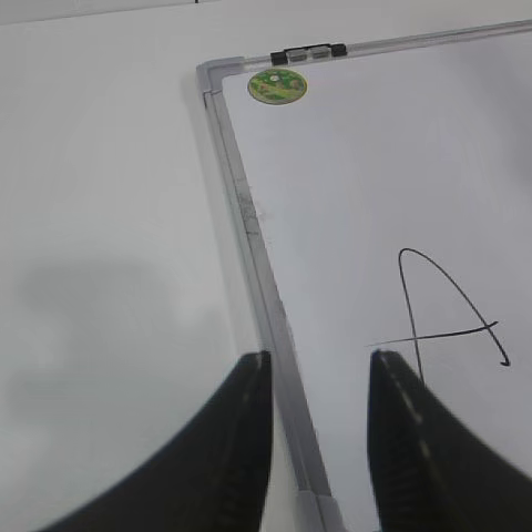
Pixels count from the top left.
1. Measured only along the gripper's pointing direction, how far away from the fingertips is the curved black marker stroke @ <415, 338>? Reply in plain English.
The axial distance from the jaws to the curved black marker stroke @ <415, 338> is 20.6 cm.
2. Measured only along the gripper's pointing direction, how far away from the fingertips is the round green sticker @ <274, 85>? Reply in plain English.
The axial distance from the jaws to the round green sticker @ <274, 85> is 44.3 cm.
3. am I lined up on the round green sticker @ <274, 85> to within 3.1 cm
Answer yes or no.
no
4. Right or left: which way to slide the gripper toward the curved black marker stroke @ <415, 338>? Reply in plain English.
In this image, the curved black marker stroke @ <415, 338> sits on the gripper's right.
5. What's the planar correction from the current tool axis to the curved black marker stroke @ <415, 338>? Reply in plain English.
The sideways and vertical offset from the gripper's axis to the curved black marker stroke @ <415, 338> is 6.4 cm right and 10.7 cm down.
